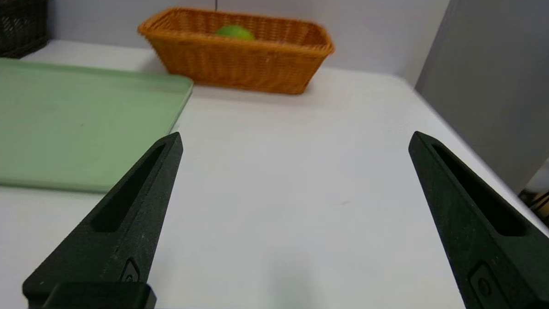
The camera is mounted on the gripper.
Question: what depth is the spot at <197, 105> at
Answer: ~0.422 m

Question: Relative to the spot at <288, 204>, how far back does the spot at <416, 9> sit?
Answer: ~0.288 m

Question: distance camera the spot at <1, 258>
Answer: ~0.204 m

